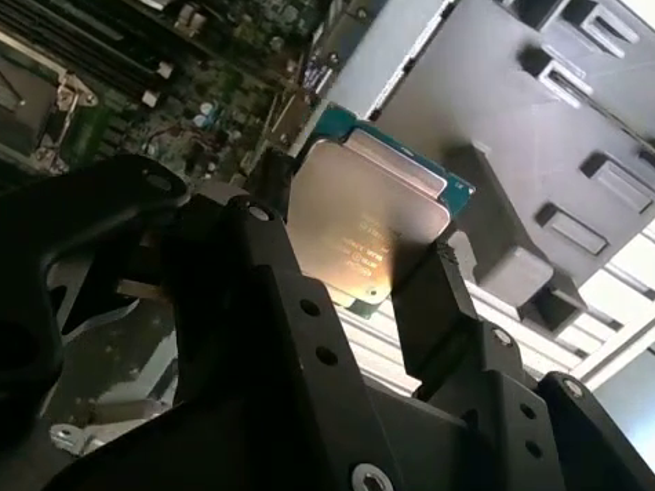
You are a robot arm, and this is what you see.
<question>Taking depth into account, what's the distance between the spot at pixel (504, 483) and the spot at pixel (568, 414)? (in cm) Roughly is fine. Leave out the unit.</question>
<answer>4</answer>
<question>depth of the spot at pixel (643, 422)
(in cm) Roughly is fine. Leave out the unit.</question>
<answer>54</answer>
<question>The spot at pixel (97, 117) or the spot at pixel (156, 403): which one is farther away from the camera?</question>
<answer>spot at pixel (97, 117)</answer>
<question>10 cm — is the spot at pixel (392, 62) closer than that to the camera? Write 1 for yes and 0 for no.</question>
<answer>0</answer>
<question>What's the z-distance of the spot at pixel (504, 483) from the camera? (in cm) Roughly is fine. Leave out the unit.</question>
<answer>7</answer>
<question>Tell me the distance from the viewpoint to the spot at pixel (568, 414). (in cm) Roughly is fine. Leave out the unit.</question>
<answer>11</answer>
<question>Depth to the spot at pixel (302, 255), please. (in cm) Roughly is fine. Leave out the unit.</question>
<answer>15</answer>
